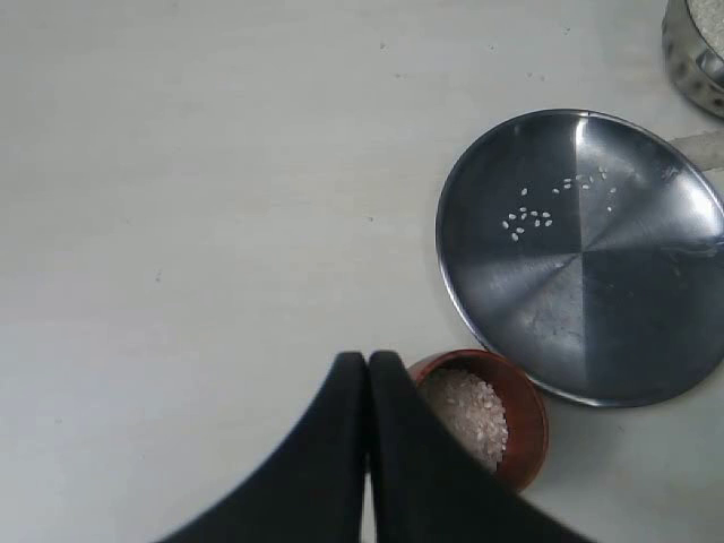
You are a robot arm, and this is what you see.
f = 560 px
<question>is the surface at (98, 384) further away than 0.14 m from cam
Answer yes or no.</question>
<answer>Yes</answer>
<question>Which sits further from the lens, the surface at (215, 37) or the surface at (121, 308)?</question>
<answer>The surface at (215, 37)</answer>
<question>I'm trying to figure out if the surface at (365, 373) or the surface at (511, 321) is closer to the camera. Which?</question>
<answer>The surface at (365, 373)</answer>
<question>Please estimate how far the surface at (215, 37) lies from the surface at (57, 355). Give it in meters.</question>
<answer>0.241 m</answer>
<question>Can you see whether the surface at (569, 281) or the surface at (57, 355) is farther from the camera?</question>
<answer>The surface at (569, 281)</answer>
<question>What is the distance between the surface at (98, 384) and the surface at (365, 373), measured point to point in meters?</question>
<answer>0.261 m</answer>
